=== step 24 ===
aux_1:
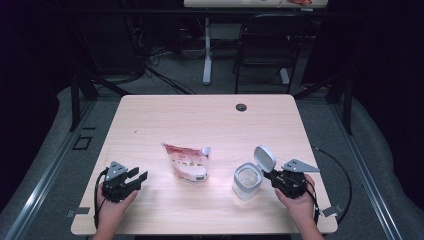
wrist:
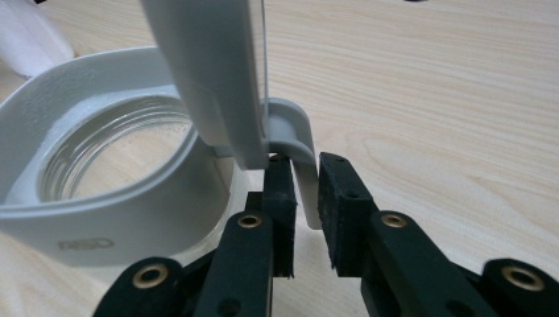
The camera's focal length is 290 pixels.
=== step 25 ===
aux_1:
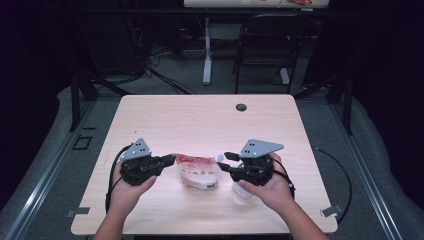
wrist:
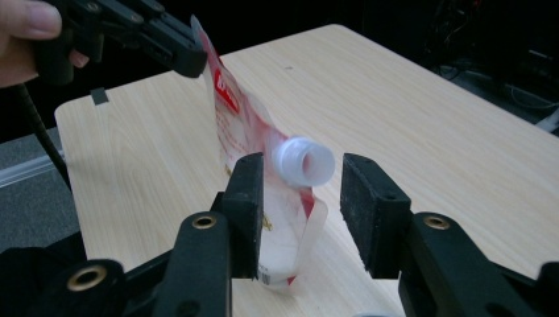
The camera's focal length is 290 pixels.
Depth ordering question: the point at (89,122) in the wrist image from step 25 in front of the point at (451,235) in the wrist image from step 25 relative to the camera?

no

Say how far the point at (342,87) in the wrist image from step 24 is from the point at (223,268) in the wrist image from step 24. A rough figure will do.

22cm

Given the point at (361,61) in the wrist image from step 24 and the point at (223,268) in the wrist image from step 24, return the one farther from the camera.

the point at (361,61) in the wrist image from step 24

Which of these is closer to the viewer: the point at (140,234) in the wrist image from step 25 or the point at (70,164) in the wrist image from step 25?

the point at (140,234) in the wrist image from step 25

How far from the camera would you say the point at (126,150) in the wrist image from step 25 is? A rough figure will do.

38cm

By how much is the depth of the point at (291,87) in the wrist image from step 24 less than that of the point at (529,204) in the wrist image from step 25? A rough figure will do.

8cm

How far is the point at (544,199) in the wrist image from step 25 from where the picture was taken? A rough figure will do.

34cm

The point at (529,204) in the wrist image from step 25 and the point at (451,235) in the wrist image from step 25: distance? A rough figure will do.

37cm

